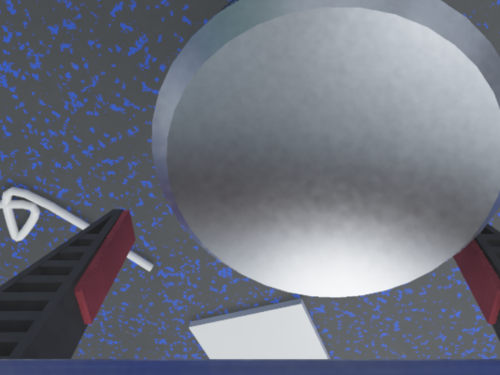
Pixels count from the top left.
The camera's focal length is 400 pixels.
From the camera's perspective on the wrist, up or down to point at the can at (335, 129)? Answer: up
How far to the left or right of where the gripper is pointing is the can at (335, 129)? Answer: 0.8 cm right
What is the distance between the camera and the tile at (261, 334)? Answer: 26.6 cm
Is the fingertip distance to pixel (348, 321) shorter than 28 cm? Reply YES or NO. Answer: YES
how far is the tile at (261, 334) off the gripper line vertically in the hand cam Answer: 16.9 cm down
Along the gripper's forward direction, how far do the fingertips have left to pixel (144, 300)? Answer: 10.7 cm
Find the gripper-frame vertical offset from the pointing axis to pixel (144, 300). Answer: 14.6 cm down
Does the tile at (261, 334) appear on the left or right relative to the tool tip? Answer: left
